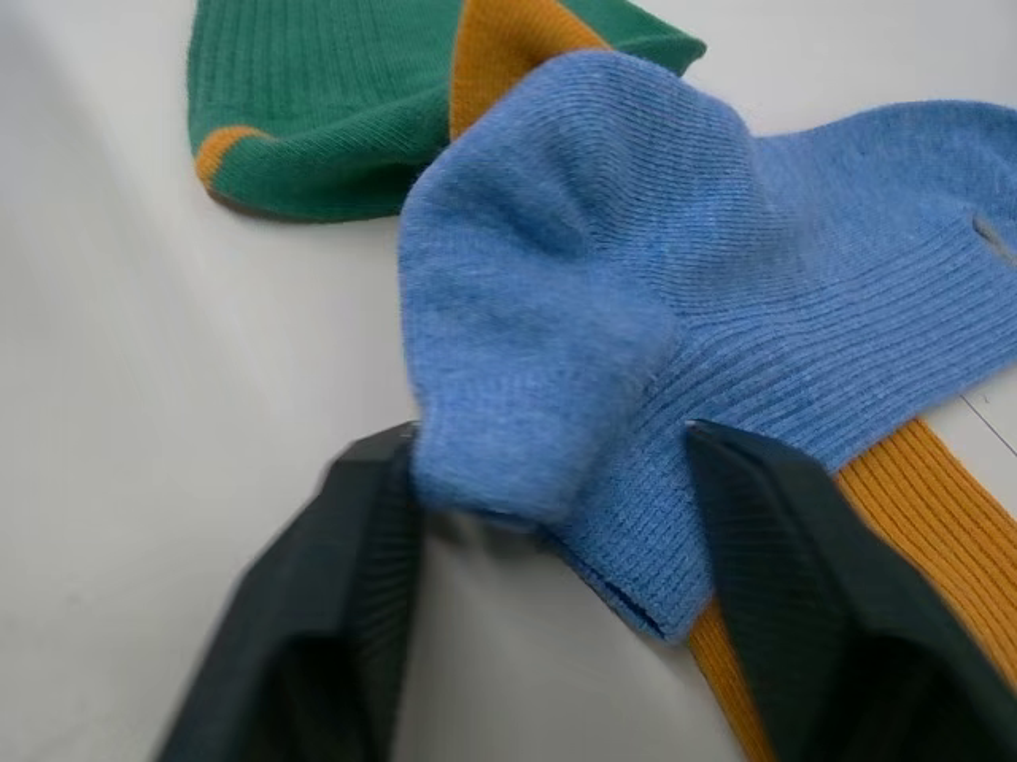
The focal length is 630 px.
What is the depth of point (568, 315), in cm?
9.3
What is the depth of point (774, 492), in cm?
7.1
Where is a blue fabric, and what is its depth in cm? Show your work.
Location: (626, 269)
Edge pixels: (660, 636), (734, 111)
Span in pixels = √((734 - 660)² + (636 - 111)²) = 530 px
Real span ≈ 9.3 cm
Depth = focal length × real span / span in pixels = 630 × 9.3 / 530 = 11.1 cm
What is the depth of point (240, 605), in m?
0.062
